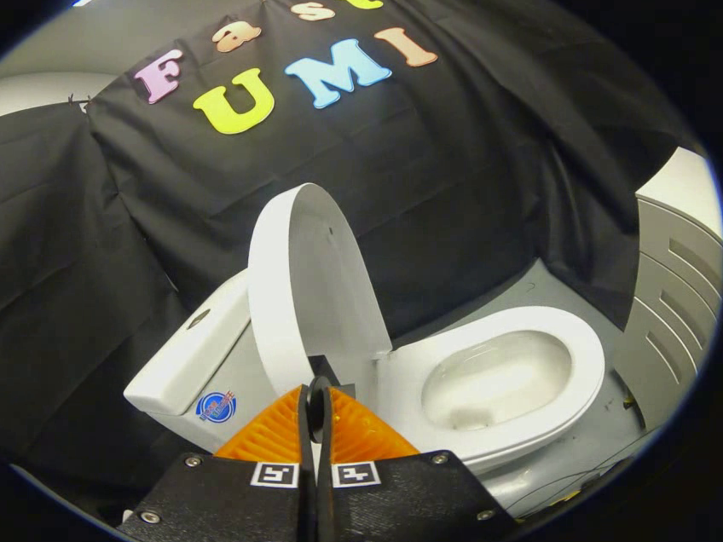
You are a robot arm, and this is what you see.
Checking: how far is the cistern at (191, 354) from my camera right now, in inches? 9.9
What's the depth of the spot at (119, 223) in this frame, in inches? 31.7
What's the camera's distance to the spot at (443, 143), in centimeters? 103.0
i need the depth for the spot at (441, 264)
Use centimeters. 117.8
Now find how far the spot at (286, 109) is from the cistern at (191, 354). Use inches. 43.1
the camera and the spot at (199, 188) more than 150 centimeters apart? no
